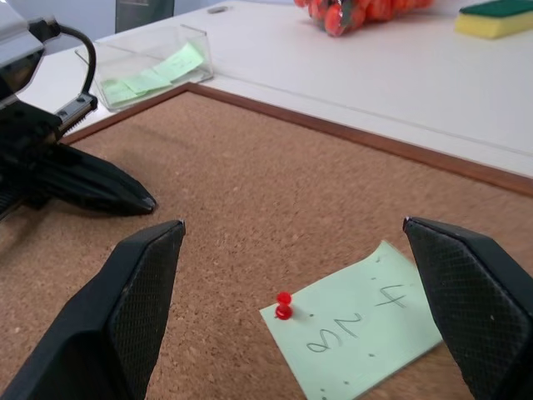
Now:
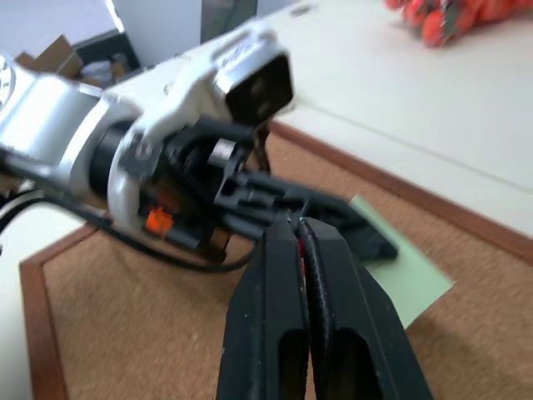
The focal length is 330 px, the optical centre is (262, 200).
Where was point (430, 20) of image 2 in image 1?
[330, 12]
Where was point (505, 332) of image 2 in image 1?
[398, 206]
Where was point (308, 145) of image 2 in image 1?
[227, 98]
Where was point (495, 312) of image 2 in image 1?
[390, 195]
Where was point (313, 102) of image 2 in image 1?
[230, 73]
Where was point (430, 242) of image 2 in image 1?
[338, 156]
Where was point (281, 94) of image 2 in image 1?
moved
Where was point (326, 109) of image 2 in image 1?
[243, 78]
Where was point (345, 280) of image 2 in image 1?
on the gripper
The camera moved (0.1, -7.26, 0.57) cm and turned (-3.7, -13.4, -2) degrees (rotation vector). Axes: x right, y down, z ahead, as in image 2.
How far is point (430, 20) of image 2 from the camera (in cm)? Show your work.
Same point in image 1: (330, 12)
Lens distortion: small
Corrected for the turn = (330, 12) rotated by (3.7, 13.4, 2) degrees = (429, -31)
Shift in y = -31 - 20 = -51 px
Pixels from centre = -31 - 200 = -231 px
Depth = (focal length · move down - pixels from centre · move ahead) / shift = (330 · (-7.26) - (-231) · 0.57) / (-51) = (-2395.8 - (-131.67)) / (-51) = -2264.13 / (-51) = 44.4 cm
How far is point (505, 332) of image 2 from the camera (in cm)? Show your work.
Same point in image 1: (398, 206)
Lens distortion: small
Corrected for the turn = (398, 206) rotated by (3.7, 13.4, 2) degrees = (500, 191)
Shift in y = 191 - 332 = -141 px
Pixels from centre = 191 - 200 = -9 px
Depth = (focal length · move down - pixels from centre · move ahead) / shift = (330 · (-7.26) - (-9) · 0.57) / (-141) = (-2395.8 - (-5.13)) / (-141) = -2390.67 / (-141) = 17.0 cm
